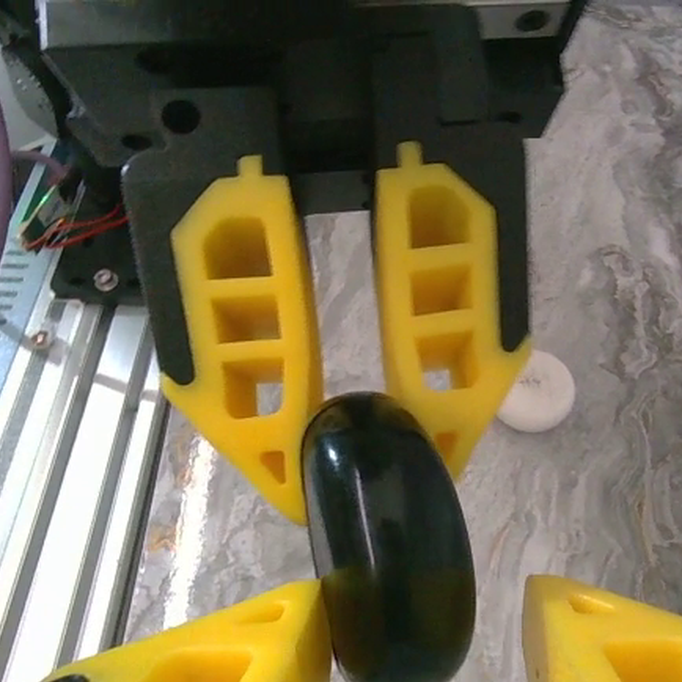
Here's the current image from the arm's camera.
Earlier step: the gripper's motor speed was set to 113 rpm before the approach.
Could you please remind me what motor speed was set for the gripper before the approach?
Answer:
The gripper's motor speed was set to 113 rpm.
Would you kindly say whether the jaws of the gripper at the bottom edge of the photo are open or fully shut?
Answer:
The jaws at the bottom edge are open, with a gap between them.
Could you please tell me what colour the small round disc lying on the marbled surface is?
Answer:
The small round disc is white.
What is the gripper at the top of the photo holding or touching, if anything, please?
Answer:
A glossy, dark, rounded elongated object
Looking at the gripper, is the small white round puck located at x=538, y=395 off to its left or its right? Use a full sentence.
Answer:
Relative to the end effector, the small white round puck located at x=538, y=395 falls on the right.
